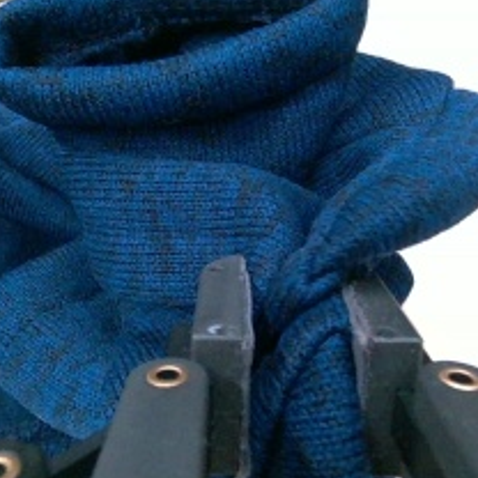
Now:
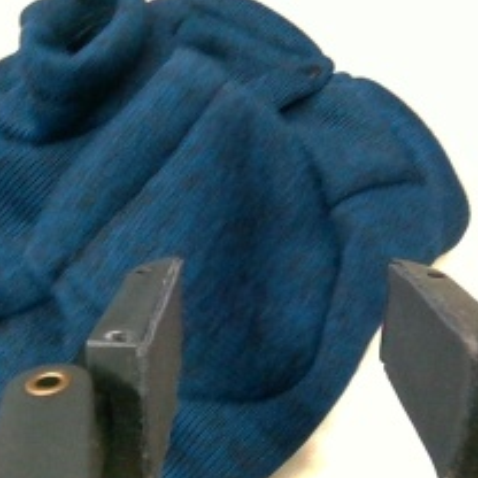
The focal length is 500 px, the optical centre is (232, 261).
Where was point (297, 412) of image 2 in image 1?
hidden
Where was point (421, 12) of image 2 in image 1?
out of view
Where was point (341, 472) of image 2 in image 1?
hidden
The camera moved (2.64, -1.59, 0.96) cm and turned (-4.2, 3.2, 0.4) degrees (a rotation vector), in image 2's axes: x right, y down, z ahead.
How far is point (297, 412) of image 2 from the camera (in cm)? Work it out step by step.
Match in image 1: hidden, so can't triangulate
Depth by eye ≈ 14.3 cm
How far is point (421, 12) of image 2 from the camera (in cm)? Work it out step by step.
Match in image 1: out of view, so can't triangulate
Depth by eye ≈ 24.9 cm
